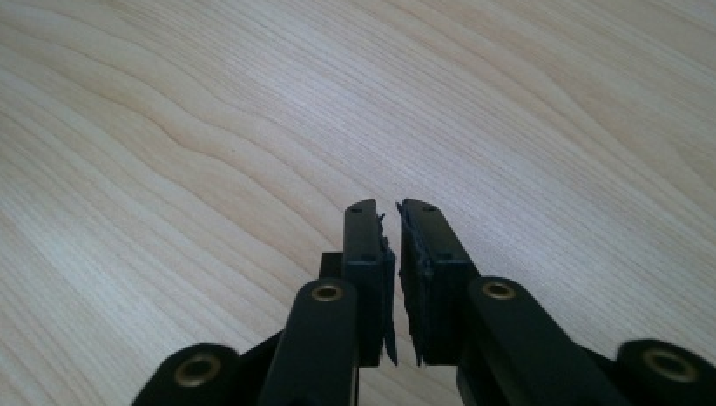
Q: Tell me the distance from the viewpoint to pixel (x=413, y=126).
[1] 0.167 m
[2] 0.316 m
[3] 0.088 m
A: 1
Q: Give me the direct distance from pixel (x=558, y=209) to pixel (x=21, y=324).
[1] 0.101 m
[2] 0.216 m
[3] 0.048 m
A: 2
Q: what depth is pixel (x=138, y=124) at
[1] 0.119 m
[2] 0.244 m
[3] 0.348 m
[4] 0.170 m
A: 4
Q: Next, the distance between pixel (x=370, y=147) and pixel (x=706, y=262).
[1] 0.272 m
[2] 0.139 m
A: 2
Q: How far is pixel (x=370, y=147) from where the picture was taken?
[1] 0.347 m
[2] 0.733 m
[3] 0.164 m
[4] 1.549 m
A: 3
